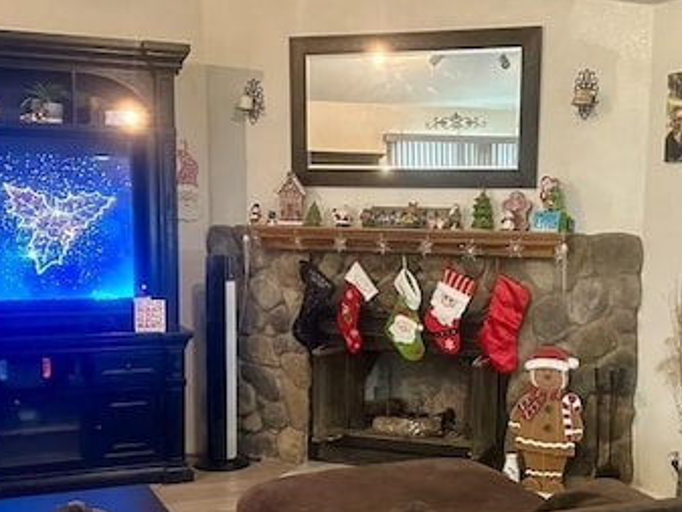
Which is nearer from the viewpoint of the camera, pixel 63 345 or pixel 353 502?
pixel 353 502

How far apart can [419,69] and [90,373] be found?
7.47 feet

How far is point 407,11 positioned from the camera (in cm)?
517

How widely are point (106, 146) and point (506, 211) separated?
2.01m

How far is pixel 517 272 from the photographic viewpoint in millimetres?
4907

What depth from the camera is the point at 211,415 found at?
5163mm

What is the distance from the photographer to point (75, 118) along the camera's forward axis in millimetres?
4876

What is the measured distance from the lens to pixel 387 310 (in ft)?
16.9

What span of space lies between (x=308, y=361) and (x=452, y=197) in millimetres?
1184

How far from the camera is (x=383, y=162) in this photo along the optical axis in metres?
5.20

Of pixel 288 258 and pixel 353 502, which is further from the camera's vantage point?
pixel 288 258

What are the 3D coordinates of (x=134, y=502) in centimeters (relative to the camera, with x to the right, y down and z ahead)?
(-70, 83, 326)

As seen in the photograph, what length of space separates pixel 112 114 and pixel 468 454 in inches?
97.6

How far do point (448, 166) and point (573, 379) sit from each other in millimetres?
1288

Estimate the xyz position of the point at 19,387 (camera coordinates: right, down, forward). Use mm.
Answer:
(-1516, 628, 4661)

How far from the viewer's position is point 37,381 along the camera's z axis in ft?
15.4

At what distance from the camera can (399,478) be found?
3.27 metres

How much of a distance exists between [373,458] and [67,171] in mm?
2141

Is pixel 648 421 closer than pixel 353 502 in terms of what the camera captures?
No

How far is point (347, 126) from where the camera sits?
5.25 metres

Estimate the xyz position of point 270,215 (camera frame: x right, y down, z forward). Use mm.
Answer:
(-385, -218, 5389)
